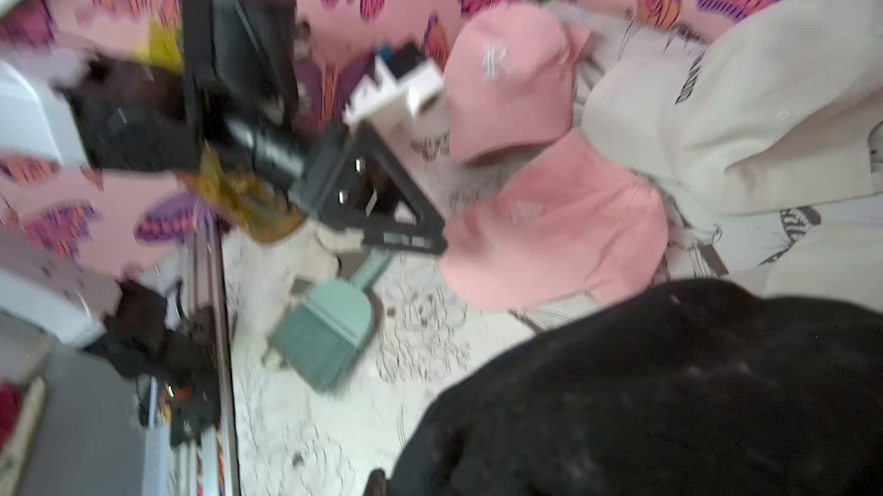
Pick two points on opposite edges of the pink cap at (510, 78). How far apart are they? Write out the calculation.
Real size ≈ 19.8 cm
Opposite edges: (496, 149), (526, 3)
Size in the image = sqrt((526 - 496)^2 + (149 - 3)^2) = 149 px
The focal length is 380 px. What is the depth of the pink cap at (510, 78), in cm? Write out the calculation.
Depth = focal length * real size / size in the image = 380 * 19.8 / 149 = 50.5 cm
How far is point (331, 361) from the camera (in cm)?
41.4
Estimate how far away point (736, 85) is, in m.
0.31
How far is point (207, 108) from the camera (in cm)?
27.2
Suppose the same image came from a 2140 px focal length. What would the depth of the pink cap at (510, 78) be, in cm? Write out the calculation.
Depth = focal length * real size / size in the image = 2140 * 19.8 / 149 = 284.4 cm
